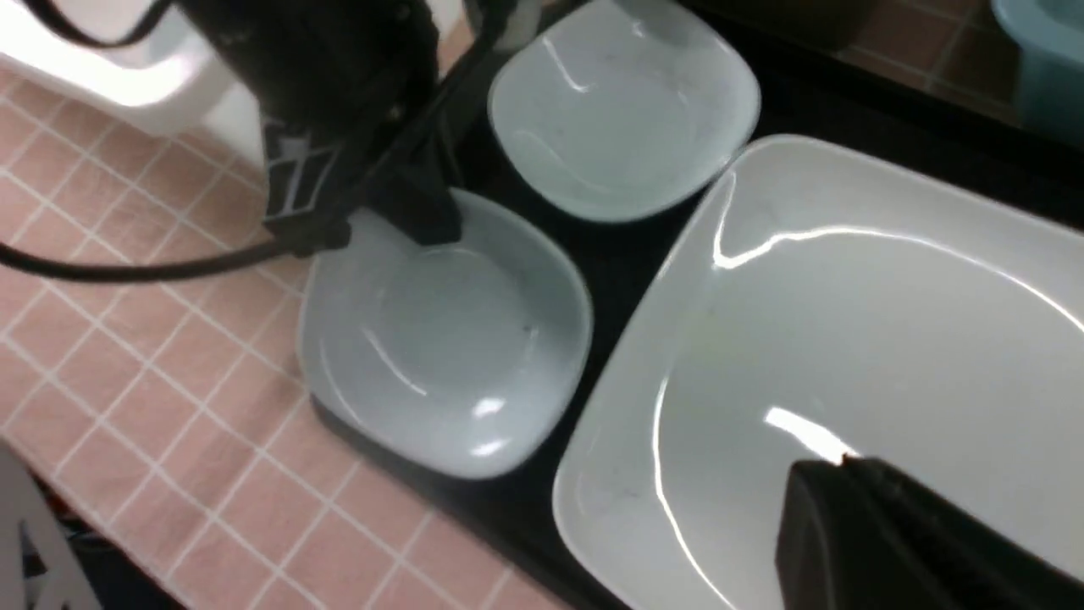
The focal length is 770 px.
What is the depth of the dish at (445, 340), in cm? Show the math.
Physical span ~ 13.0 cm
Edge pixels: (382, 443), (507, 210)
Apparent span = sqrt((507 - 382)**2 + (443 - 210)**2) = 264 px
Depth = focal length * physical span / apparent span = 770 * 13.0 / 264 = 37.9 cm
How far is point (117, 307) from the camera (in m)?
0.452
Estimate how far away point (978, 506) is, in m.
0.330
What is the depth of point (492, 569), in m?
0.364
